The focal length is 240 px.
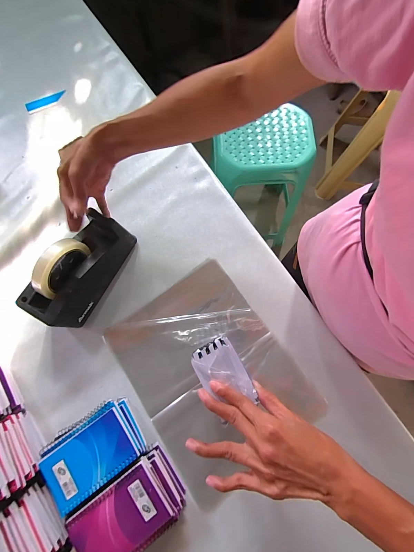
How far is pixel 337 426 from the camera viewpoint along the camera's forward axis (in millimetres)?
430

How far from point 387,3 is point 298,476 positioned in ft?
1.23

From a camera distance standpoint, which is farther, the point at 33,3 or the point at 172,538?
the point at 33,3

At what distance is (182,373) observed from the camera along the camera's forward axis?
0.43 meters

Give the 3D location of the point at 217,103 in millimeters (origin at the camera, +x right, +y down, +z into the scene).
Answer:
(13, -212, 298)

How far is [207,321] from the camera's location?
455mm

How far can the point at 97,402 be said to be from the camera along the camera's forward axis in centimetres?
42.6

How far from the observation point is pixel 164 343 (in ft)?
1.48

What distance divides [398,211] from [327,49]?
13.6 cm

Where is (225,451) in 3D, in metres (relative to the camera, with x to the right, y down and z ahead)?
(0.020, 0.189, 0.262)

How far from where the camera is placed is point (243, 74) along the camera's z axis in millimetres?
274

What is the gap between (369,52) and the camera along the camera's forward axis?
16.7cm

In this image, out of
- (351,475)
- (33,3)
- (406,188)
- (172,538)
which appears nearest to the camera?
(406,188)

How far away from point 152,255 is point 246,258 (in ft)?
0.62

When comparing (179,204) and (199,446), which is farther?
(179,204)

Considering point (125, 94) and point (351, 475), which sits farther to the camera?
point (125, 94)

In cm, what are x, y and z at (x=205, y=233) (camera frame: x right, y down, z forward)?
(-0.3, -8.7, 49.8)

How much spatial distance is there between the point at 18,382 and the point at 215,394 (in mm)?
390

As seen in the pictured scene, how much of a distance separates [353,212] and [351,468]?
11.84 inches

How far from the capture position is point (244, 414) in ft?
0.91

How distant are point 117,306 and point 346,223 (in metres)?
0.41

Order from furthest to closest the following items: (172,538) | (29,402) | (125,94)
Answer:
1. (125,94)
2. (29,402)
3. (172,538)

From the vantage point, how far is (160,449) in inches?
15.98
